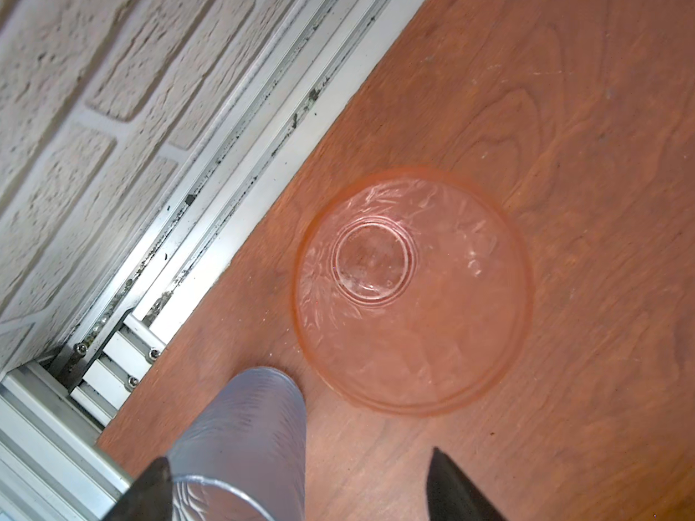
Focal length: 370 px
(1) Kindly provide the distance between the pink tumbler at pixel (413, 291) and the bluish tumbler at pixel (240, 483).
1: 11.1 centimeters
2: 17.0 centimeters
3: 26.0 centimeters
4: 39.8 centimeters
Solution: 2: 17.0 centimeters
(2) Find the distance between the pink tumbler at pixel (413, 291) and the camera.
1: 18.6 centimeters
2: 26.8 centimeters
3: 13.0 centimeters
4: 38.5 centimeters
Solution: 2: 26.8 centimeters
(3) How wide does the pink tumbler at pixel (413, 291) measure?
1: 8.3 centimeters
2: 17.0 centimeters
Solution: 2: 17.0 centimeters
